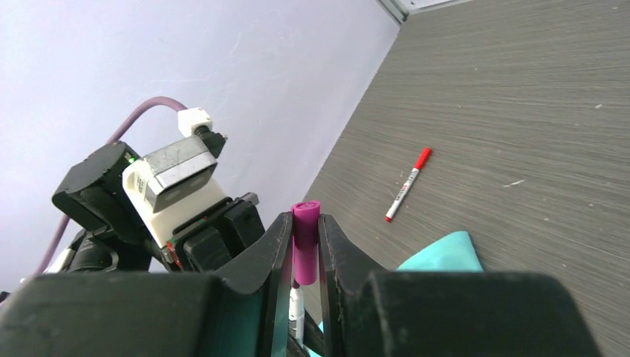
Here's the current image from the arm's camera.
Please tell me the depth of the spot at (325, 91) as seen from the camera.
Roughly 78.3 cm.

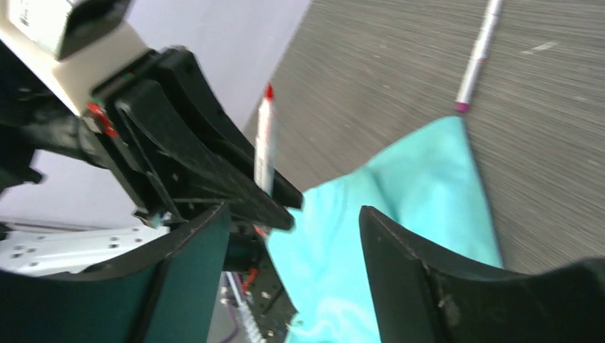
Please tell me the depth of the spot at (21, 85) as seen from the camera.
Roughly 17.8 cm.

